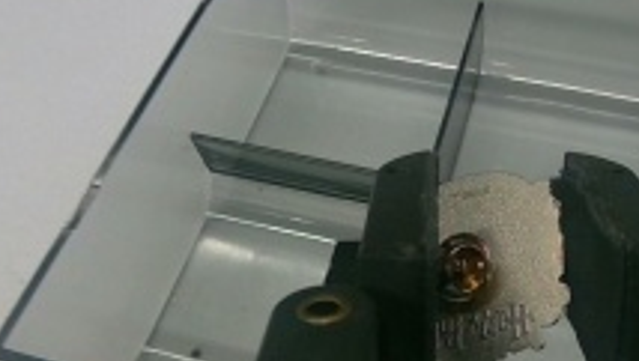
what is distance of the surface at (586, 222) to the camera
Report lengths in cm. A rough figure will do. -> 8cm
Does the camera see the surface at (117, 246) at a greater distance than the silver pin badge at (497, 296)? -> yep
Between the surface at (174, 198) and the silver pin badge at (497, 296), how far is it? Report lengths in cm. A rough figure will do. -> 10cm
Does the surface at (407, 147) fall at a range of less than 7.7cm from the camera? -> nope
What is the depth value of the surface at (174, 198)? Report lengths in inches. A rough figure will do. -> 6in
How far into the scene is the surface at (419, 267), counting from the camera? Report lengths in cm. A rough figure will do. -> 7cm
